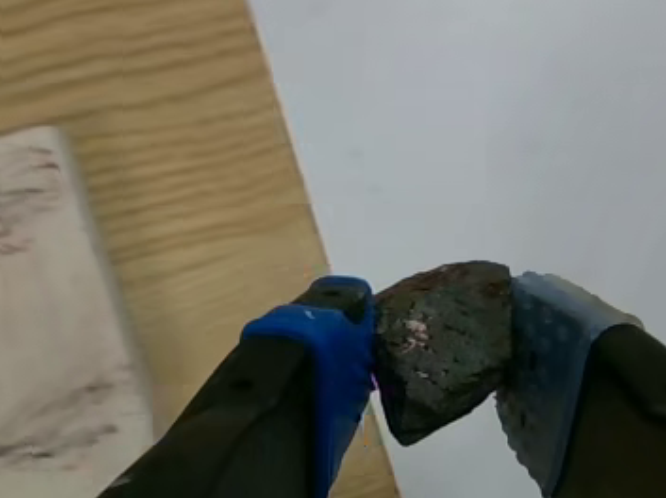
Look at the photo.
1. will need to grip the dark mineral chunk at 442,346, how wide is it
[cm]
2.3
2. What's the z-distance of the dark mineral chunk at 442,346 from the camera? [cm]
12.7
